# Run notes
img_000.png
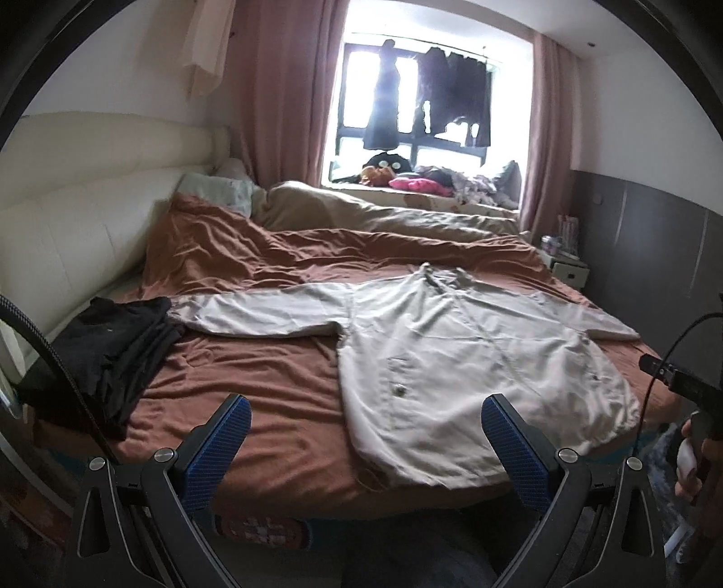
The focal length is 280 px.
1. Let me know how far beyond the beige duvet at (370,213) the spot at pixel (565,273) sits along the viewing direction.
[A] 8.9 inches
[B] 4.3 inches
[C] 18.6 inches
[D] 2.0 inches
[A]
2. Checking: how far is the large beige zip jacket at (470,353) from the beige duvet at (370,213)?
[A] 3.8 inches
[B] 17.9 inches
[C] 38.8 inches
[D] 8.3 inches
[C]
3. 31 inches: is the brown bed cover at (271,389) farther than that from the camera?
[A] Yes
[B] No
[B]
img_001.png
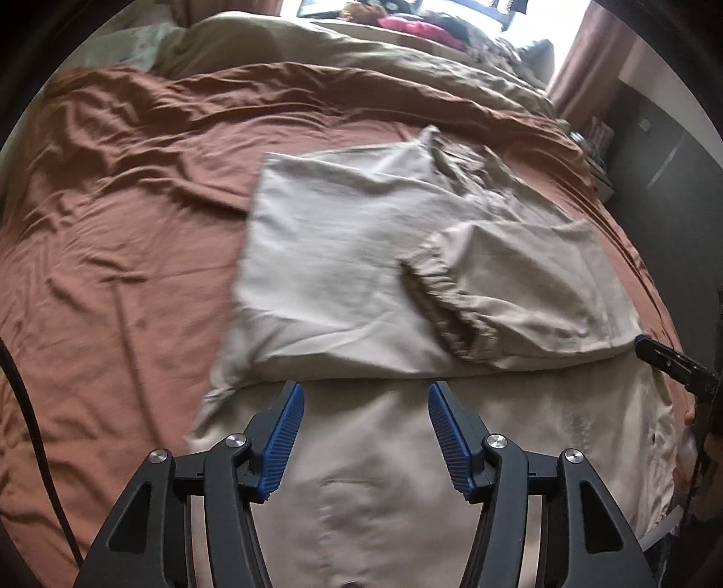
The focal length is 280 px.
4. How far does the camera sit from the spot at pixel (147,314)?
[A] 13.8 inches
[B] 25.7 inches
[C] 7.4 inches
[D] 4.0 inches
[C]
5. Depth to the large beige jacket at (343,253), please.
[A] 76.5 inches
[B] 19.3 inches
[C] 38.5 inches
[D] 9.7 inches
[D]
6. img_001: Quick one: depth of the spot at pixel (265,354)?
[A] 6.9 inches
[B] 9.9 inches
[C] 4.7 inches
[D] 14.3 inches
[A]
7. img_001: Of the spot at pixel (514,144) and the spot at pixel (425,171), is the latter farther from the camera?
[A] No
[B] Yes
[A]
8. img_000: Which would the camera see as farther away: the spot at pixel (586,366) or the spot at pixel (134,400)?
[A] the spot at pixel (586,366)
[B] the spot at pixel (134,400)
[A]
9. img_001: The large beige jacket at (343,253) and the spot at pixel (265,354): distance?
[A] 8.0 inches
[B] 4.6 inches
[B]
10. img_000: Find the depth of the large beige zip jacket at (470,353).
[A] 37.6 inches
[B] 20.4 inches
[B]
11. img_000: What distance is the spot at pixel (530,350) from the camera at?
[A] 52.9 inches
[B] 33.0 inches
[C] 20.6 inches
[C]
